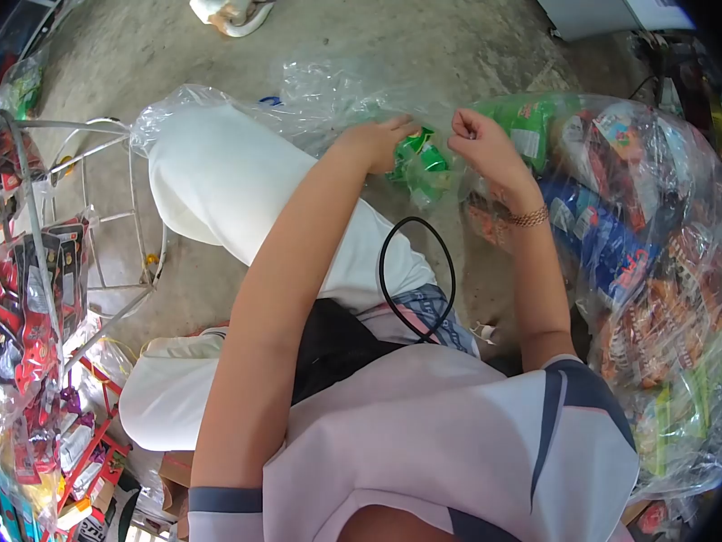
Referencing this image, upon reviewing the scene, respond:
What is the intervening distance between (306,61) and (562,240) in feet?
2.349

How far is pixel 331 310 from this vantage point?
1.157ft

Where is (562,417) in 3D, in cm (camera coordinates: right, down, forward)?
(12.6, 8.8, 12.0)

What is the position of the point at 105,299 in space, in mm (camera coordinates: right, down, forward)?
(-953, 101, 706)

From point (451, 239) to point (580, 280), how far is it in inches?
18.55

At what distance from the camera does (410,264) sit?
14.54 inches

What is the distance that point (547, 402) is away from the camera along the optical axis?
0.132 metres

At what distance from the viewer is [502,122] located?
459mm

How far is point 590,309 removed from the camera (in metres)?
0.337

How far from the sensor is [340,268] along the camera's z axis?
1.071 ft

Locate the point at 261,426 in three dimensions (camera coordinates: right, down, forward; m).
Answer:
(-0.069, 0.110, 0.165)

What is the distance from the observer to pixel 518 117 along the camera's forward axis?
1.355ft

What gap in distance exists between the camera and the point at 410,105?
0.371 metres

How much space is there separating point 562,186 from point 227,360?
51.4cm

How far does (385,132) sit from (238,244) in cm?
24.0

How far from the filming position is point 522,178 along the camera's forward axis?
265mm
